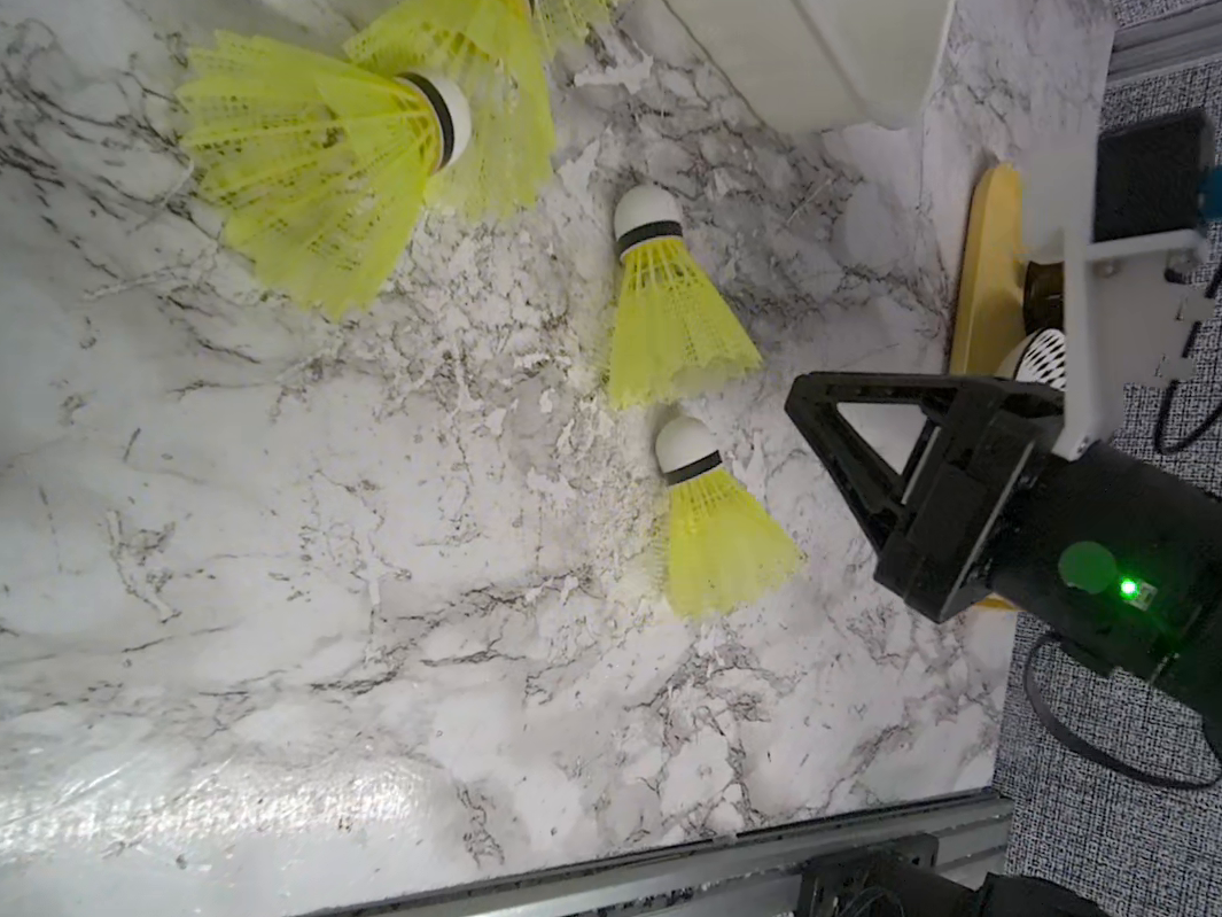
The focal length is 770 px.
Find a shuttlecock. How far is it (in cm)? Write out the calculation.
Pixel: (355, 139)
Endpoints: (285, 291), (335, 58)
Size in pixels = √((335 − 285)² + (291 − 58)²) = 238 px
Physical size ≈ 6.2 cm
Distance from the camera = focal length × physical size / size in pixels = 770 × 6.2 / 238 = 20.1 cm
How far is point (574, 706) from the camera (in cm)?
32.8
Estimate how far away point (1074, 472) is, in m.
0.226
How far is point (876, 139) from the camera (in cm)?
44.8
